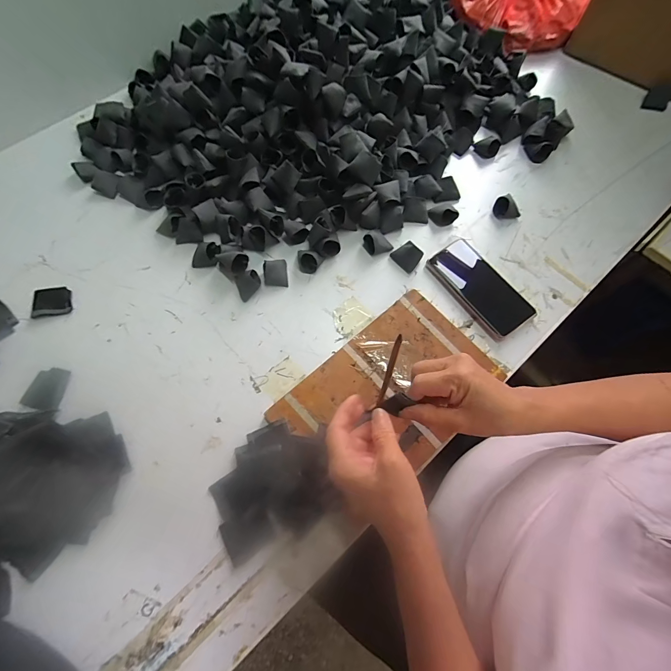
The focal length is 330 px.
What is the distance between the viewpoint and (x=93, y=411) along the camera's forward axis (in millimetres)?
436

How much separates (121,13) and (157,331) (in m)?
0.797

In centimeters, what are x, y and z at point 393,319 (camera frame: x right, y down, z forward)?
(8.4, -2.2, 46.2)

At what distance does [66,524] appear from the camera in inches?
15.04

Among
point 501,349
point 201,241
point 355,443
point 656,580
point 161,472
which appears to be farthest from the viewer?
point 201,241

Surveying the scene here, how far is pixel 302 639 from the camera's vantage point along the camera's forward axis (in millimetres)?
963

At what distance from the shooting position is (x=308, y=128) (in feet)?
1.802

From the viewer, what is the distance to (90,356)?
1.538 feet

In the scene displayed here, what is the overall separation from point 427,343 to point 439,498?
19.8cm

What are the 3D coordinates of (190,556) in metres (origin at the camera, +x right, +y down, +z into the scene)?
(-0.165, 0.255, 0.377)

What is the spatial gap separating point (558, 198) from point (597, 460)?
46.1 centimetres

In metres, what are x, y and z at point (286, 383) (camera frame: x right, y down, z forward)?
(-0.065, 0.066, 0.445)

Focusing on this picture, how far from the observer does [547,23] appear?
632 mm

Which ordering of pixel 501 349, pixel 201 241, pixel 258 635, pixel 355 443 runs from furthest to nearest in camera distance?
1. pixel 201 241
2. pixel 501 349
3. pixel 258 635
4. pixel 355 443

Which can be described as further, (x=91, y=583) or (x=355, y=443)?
(x=91, y=583)

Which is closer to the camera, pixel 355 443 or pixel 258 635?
pixel 355 443

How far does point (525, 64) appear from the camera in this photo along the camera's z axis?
62.0cm

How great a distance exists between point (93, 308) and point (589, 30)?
3.318ft

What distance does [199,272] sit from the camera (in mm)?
516

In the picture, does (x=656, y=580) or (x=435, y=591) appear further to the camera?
(x=435, y=591)

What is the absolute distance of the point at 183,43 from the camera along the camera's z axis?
655mm

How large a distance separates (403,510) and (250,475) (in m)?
0.218

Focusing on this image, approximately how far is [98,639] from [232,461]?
8.54 inches
